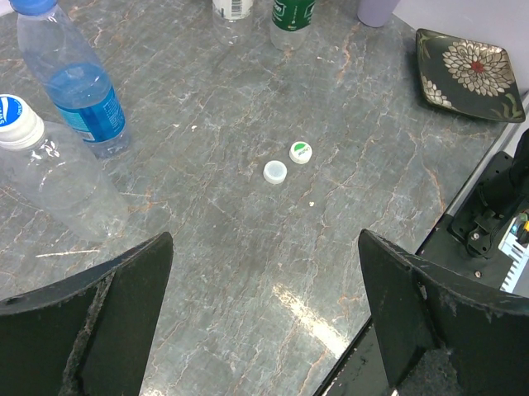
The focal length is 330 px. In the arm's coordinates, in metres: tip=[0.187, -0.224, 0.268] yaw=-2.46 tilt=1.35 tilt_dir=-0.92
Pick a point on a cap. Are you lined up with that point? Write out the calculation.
Cap: at (21, 124)
Going straight down, the gripper lands at: (236, 313)
Offset right in the image ~ -0.154 m
Offset up in the image ~ 0.088 m
Image right, in the arm's axes = (cos(yaw), sin(yaw)) = (cos(-2.46), sin(-2.46)) = (-0.777, -0.630)
Image up, in the arm's axes = (-sin(yaw), cos(yaw)) = (0.630, -0.777)
Move = offset right * image right + offset up * image up = -0.154 * (-0.777, -0.630) + 0.088 * (0.630, -0.777) = (0.175, 0.029) m
New position = tip + move = (0.187, -0.224) + (0.175, 0.029) = (0.362, -0.195) m
Distance to move = sqrt(0.175**2 + 0.029**2) = 0.177 m
Lined up (within 0.02 m)? 0.177 >= 0.02, so no
